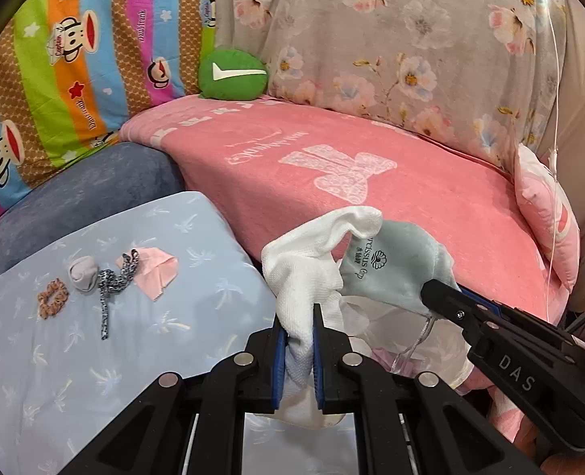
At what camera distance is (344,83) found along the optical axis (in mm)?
872

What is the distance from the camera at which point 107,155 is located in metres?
0.711

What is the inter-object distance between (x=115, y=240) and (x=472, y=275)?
63.1 centimetres

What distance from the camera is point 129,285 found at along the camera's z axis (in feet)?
1.021

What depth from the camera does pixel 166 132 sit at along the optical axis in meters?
0.687

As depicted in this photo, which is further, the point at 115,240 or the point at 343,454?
the point at 115,240

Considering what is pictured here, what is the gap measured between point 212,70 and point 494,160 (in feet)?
4.209

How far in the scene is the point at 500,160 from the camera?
659 millimetres

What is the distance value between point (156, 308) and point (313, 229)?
27.2cm

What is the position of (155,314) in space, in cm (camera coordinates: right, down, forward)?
(-18.4, 10.1, 28.4)

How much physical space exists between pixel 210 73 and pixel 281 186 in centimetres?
93.0

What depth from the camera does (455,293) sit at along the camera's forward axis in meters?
0.126

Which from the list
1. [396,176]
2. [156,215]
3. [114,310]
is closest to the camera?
[114,310]

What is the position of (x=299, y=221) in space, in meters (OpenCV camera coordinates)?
(0.014, -0.030, 0.472)

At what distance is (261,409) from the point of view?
0.062 metres

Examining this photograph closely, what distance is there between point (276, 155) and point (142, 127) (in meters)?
0.619

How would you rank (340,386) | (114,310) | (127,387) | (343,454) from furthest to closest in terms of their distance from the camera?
1. (114,310)
2. (127,387)
3. (343,454)
4. (340,386)

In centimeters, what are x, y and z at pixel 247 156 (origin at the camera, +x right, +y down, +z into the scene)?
(-10.2, -18.6, 54.3)

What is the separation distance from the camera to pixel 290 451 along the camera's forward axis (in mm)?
178

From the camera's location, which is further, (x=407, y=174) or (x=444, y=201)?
(x=407, y=174)

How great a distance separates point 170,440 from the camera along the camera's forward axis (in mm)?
43

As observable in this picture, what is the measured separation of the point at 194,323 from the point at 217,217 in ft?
0.723
